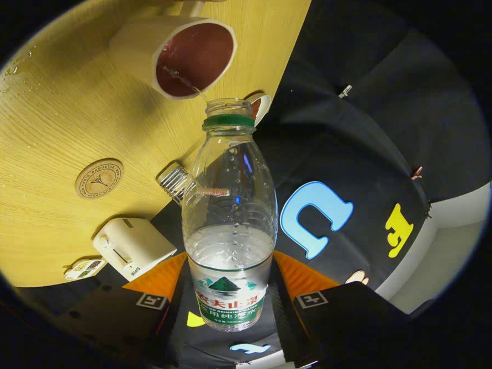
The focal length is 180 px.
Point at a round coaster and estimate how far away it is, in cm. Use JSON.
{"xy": [99, 178], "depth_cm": 27.3}
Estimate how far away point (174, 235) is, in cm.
63.0
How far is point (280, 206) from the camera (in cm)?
66.9
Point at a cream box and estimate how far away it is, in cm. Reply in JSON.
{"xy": [133, 246], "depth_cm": 32.1}
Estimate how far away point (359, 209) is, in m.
0.667
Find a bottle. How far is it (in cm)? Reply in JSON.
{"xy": [229, 214], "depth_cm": 9.4}
